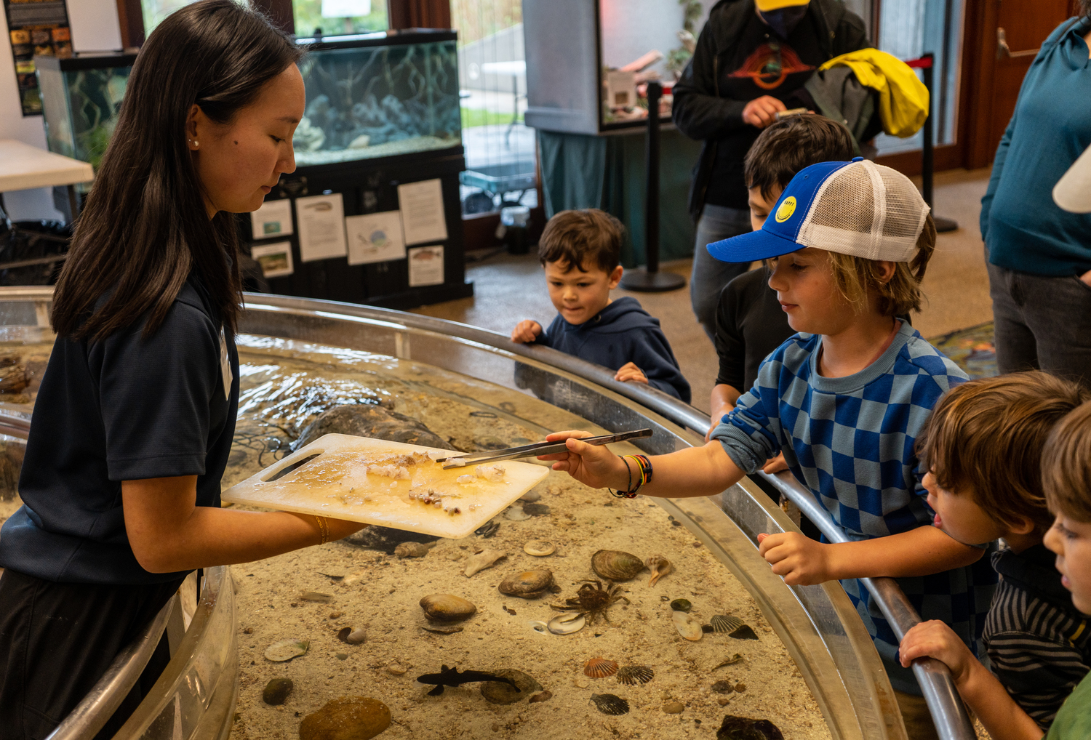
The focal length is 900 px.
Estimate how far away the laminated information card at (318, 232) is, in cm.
512.9
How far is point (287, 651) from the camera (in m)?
1.485
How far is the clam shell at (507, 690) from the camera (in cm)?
136.0
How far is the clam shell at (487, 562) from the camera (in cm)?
166.6
